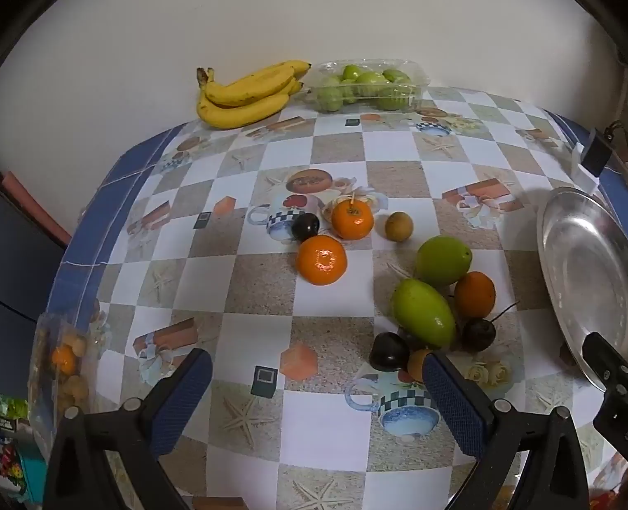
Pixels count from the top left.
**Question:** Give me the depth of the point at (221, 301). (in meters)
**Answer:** Depth: 0.228 m.

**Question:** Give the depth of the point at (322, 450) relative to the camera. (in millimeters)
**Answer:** The camera is 146 mm from the point at (322, 450).

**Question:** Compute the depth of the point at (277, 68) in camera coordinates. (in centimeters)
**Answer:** Roughly 36.3 cm from the viewpoint.

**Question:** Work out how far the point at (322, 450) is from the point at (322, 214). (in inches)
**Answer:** Best guess: 8.5 in.

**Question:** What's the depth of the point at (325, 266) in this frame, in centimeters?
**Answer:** About 19.3 cm from the camera.

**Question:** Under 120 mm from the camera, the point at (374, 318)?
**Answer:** no

